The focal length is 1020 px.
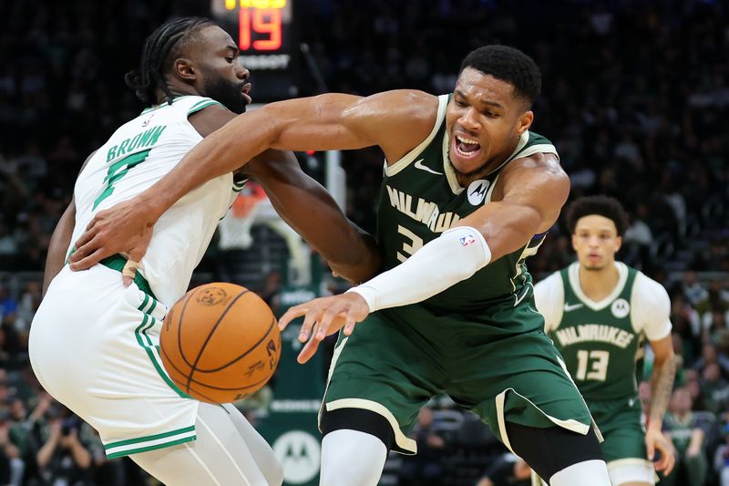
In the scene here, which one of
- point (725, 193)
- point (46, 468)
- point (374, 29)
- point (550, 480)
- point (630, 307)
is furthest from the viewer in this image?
point (374, 29)

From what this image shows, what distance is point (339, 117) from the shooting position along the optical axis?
3809 millimetres

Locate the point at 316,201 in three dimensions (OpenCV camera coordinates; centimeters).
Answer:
(-19, -17, 404)

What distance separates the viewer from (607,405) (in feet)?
19.1

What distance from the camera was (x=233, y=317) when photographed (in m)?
3.13

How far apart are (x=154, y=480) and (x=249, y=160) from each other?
725cm

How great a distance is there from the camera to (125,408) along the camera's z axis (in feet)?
11.1

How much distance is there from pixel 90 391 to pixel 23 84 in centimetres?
1486

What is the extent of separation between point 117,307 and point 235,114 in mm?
906

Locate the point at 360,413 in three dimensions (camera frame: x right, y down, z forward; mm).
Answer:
(-15, 623, 3744)

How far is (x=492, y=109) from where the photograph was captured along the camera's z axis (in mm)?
3721

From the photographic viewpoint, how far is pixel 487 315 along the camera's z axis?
3990mm

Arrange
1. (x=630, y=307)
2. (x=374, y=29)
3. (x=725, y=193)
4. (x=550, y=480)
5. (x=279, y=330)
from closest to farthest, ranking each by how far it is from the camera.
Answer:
(x=279, y=330) < (x=550, y=480) < (x=630, y=307) < (x=725, y=193) < (x=374, y=29)

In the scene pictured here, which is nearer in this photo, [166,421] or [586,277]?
[166,421]

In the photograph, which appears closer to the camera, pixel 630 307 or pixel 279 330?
pixel 279 330

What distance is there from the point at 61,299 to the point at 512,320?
1696 mm

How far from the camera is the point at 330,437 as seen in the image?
371 cm

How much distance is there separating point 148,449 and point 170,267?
62 centimetres

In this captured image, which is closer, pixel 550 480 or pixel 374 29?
pixel 550 480

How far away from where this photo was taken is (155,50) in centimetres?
398

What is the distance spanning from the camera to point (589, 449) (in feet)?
12.4

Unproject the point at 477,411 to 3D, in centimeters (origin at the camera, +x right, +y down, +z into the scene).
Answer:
(45, 67, 408)

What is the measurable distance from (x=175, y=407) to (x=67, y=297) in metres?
0.52
